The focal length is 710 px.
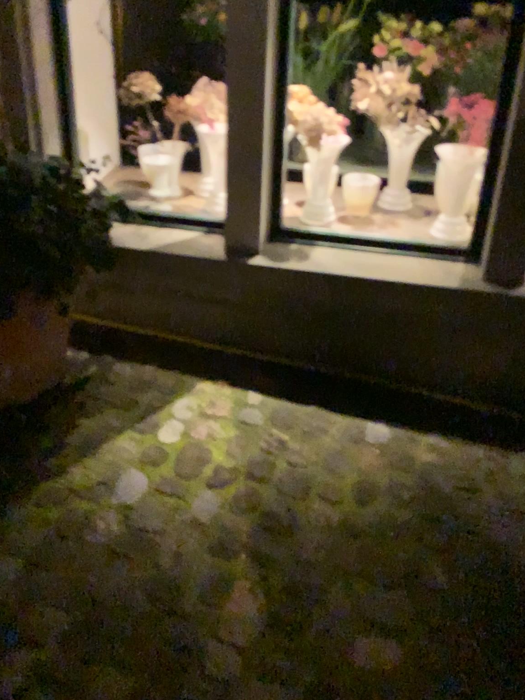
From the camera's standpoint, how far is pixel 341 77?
3.00 meters

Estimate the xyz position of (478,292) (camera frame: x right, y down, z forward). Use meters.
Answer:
(0.65, -0.17, 2.16)

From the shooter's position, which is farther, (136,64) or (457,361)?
(136,64)

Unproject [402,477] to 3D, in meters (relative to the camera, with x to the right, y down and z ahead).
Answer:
(0.39, 0.36, 2.02)

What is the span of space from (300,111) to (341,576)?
1.42 meters

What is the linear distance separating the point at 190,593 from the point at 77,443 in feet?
1.94

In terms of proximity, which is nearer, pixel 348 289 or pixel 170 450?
pixel 170 450

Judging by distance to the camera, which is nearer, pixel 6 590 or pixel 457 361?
pixel 6 590

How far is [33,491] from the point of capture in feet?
6.03

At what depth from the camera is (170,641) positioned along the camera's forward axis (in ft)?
4.97

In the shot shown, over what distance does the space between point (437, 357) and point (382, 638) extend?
101 cm

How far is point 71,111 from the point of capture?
93.4 inches

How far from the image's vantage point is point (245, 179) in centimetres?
223

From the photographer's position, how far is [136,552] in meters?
1.70

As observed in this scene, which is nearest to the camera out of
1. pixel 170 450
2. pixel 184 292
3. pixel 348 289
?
pixel 170 450

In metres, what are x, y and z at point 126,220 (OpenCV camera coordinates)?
(-0.42, -0.40, 2.18)

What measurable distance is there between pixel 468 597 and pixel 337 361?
0.92 meters

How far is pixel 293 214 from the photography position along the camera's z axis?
93.4 inches

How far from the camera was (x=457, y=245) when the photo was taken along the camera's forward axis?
2370mm

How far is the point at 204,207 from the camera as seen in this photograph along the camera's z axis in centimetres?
288

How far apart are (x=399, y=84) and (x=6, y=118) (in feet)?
4.59

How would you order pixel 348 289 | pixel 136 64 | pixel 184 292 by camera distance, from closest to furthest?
1. pixel 348 289
2. pixel 184 292
3. pixel 136 64

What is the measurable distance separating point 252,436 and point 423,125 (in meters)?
1.35
